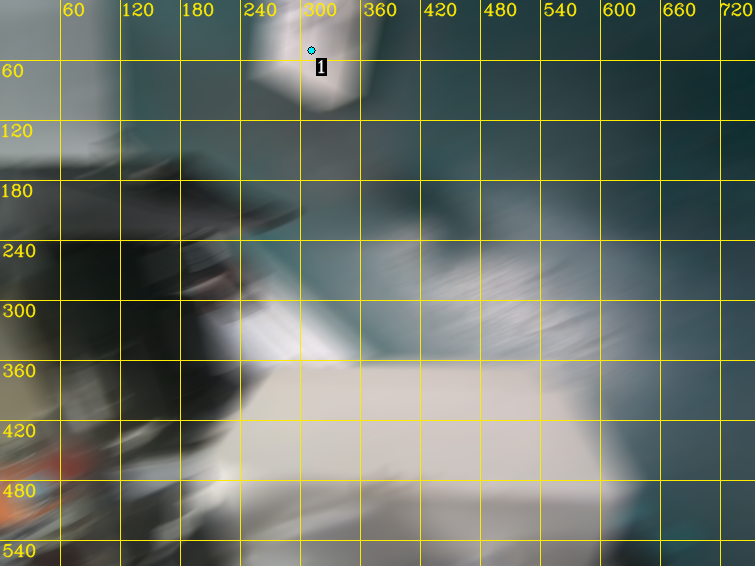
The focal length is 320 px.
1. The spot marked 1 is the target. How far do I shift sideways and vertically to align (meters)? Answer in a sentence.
The end effector points straight at the spot marked 1 after shifting 0.068 m left and 0.124 m up.
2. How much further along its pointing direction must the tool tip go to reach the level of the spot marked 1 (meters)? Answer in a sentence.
Only counting the approach direction, the spot marked 1 is forward of the fingertip plane by 0.222 m.
